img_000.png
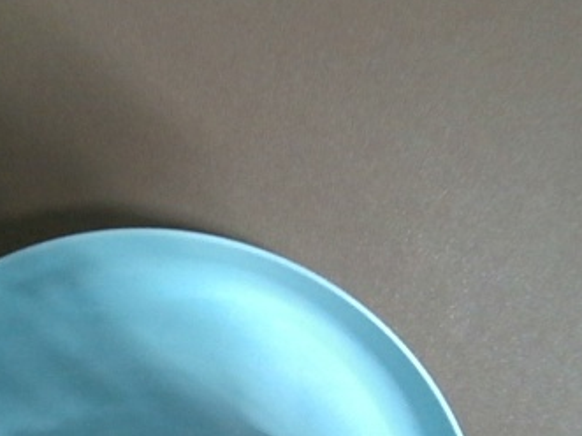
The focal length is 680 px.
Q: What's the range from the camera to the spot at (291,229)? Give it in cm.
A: 19.3cm
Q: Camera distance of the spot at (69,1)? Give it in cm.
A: 18.7cm
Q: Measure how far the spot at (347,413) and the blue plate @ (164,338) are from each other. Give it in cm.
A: 5.6cm
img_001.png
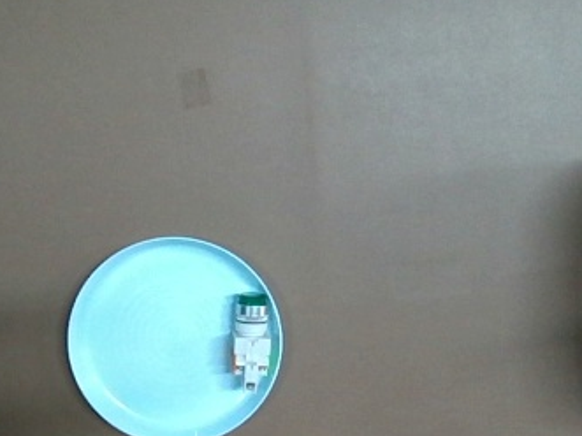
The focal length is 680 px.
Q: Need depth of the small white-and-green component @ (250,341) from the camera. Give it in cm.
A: 56.2cm
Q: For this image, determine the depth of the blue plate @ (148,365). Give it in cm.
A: 58.3cm
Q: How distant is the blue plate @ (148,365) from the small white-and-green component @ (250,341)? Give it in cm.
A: 9.7cm
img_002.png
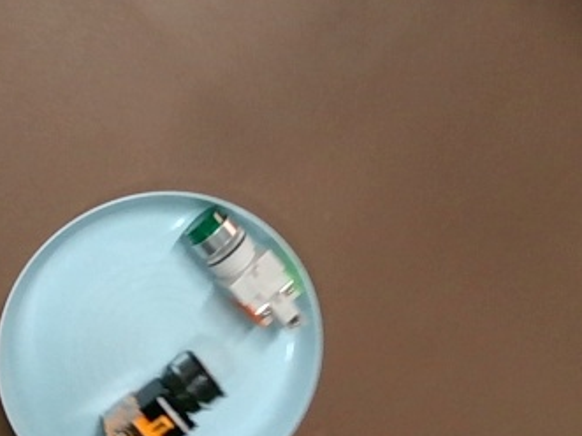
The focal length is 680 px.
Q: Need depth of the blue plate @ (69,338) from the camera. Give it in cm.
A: 36.6cm
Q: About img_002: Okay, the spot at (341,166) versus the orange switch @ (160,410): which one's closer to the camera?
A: the orange switch @ (160,410)
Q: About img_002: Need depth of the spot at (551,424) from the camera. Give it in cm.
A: 49.3cm
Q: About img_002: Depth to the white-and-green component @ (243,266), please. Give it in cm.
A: 37.1cm
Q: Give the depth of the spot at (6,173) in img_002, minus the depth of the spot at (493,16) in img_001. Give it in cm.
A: -25.1cm
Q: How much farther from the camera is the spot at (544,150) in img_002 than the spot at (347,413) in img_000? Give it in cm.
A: 27.6cm
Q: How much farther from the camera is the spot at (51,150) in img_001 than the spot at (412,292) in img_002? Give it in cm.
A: 12.2cm
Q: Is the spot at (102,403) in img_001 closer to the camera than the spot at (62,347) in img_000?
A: no
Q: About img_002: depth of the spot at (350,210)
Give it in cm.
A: 42.3cm
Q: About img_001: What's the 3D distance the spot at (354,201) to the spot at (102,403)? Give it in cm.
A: 28.1cm
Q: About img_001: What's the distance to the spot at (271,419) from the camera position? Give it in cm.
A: 60.1cm
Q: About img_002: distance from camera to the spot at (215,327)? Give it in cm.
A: 39.6cm
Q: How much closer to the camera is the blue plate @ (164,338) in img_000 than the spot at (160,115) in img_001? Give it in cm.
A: 38.8cm
